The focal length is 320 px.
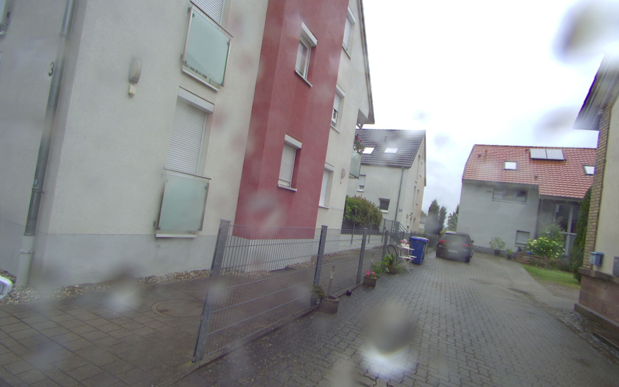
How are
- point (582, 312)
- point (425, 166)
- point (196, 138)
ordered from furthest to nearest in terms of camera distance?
point (425, 166), point (582, 312), point (196, 138)

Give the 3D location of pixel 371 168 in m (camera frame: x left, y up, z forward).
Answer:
(-5.02, 2.67, 26.26)

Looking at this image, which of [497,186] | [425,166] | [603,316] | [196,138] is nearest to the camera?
[196,138]

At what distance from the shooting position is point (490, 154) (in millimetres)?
29631

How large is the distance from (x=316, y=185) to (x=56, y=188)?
21.5 feet

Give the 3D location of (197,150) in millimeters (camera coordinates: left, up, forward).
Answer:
(2261, 983, 6323)

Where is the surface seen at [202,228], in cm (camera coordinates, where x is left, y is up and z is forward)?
(218, -52, 643)

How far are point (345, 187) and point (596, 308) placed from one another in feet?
27.6

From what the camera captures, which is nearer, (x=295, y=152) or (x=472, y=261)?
(x=295, y=152)

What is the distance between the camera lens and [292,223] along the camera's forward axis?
28.5ft

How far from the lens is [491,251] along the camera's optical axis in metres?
26.0

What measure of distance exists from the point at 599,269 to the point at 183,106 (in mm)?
10329

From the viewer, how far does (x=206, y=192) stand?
249 inches

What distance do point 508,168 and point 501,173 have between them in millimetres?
6118

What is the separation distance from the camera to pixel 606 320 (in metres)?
7.17

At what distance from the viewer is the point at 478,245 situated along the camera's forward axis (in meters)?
26.5

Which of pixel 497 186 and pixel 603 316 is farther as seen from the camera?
pixel 497 186

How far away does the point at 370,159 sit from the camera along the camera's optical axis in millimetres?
26854

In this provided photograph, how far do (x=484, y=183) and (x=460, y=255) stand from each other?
1211cm

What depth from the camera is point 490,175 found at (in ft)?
87.6

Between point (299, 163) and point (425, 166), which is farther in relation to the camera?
point (425, 166)

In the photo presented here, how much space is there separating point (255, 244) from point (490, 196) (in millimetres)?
25119

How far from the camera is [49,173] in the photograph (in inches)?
167
